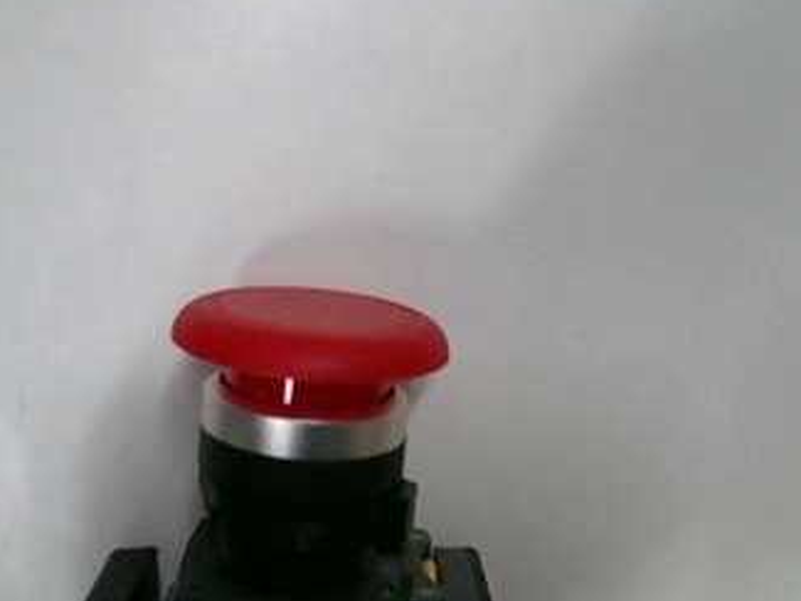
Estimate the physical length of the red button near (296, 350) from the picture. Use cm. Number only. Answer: 3
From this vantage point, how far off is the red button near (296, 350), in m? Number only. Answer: 0.12
